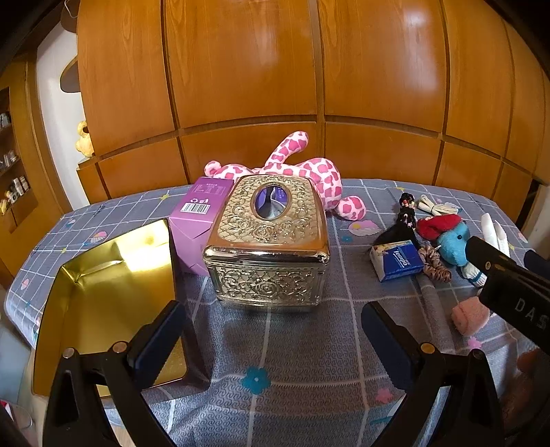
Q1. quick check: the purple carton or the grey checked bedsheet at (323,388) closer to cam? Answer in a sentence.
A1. That's the grey checked bedsheet.

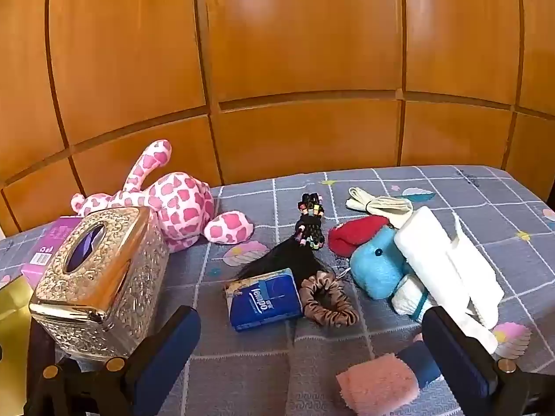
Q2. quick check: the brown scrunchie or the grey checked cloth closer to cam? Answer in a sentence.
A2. That's the grey checked cloth.

